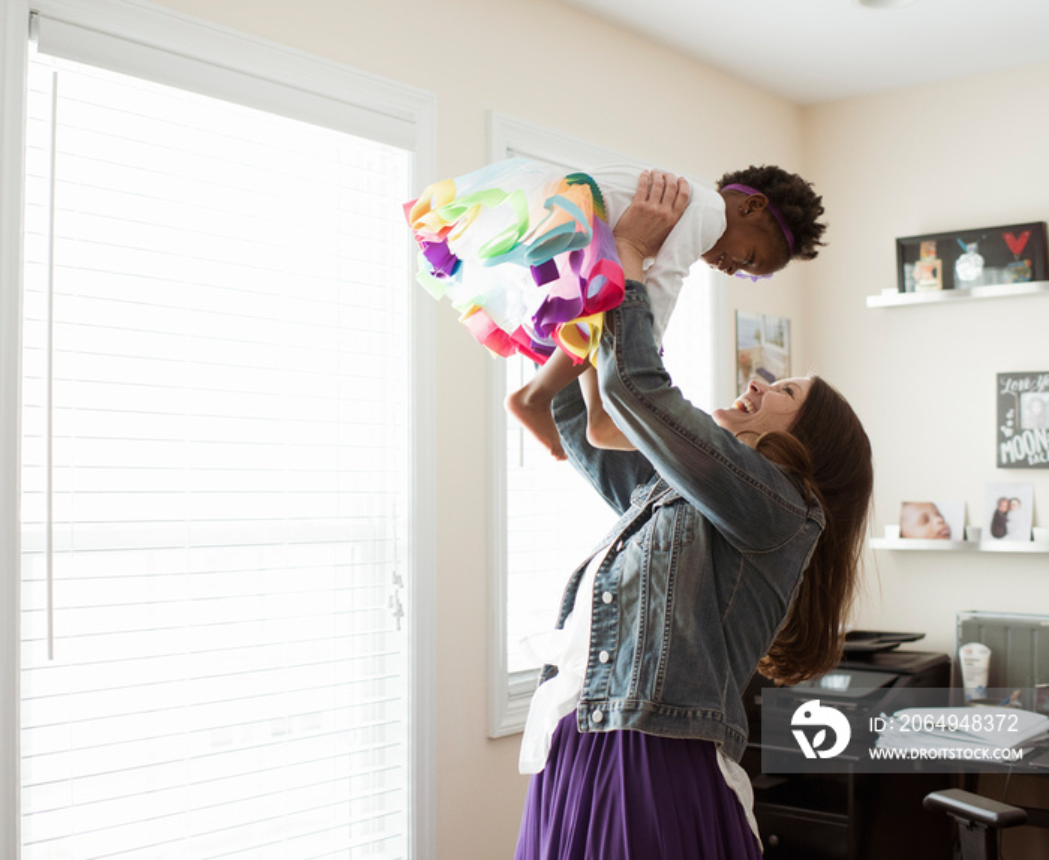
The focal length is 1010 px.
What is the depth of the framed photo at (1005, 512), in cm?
354.3
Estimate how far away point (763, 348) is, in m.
3.838
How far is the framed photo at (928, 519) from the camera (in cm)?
372.1
